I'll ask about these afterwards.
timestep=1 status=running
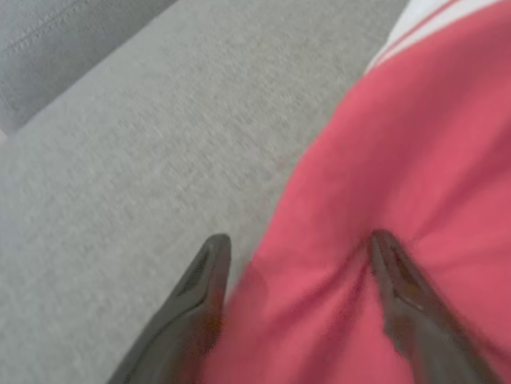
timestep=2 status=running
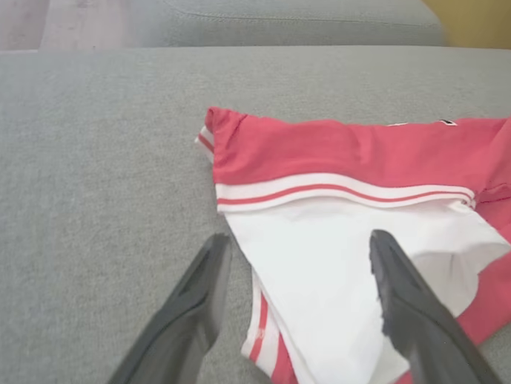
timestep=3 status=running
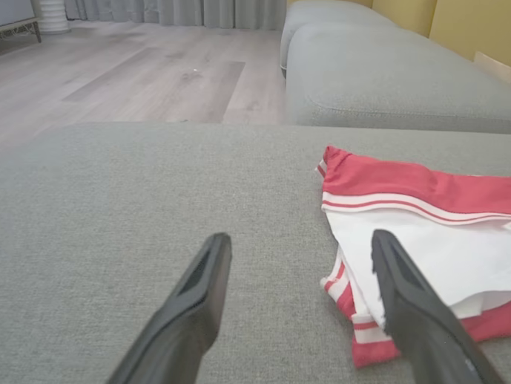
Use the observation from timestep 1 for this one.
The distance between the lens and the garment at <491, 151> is eighty-three millimetres.
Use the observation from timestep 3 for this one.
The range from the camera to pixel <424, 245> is two hundred forty-six millimetres.
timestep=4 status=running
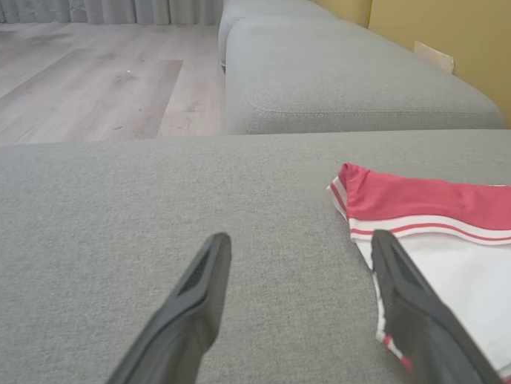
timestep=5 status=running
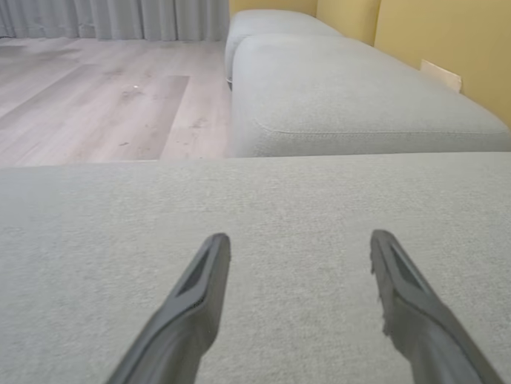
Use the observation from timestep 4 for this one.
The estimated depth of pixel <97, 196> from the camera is three hundred thirty millimetres.
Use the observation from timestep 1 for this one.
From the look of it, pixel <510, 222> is eighty-one millimetres from the camera.
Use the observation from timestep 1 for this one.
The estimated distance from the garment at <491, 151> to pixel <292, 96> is seventy millimetres.
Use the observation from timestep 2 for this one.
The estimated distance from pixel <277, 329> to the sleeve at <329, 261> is forty-four millimetres.
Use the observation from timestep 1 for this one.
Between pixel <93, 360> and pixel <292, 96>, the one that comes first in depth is pixel <93, 360>.
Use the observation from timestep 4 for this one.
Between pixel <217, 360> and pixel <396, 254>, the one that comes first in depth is pixel <396, 254>.
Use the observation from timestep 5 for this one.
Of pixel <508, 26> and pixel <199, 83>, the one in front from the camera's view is pixel <508, 26>.
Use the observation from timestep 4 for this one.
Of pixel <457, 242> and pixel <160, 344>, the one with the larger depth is pixel <457, 242>.
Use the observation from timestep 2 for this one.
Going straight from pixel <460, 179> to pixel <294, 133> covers one hundred eleven millimetres.
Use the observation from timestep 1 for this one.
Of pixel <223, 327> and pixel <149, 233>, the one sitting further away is pixel <149, 233>.
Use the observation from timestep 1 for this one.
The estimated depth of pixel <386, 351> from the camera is eighty-one millimetres.
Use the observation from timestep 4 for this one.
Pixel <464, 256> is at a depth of two hundred thirty-one millimetres.
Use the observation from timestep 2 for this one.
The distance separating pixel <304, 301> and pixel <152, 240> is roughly ninety millimetres.
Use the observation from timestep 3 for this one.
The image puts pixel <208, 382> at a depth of one hundred ninety-three millimetres.
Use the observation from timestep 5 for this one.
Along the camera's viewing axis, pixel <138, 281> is two hundred fifty-eight millimetres out.
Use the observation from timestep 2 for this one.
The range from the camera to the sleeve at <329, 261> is one hundred eighty-five millimetres.
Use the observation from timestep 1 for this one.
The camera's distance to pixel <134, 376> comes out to sixty-six millimetres.
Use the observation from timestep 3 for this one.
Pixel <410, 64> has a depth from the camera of eight hundred fifty-five millimetres.
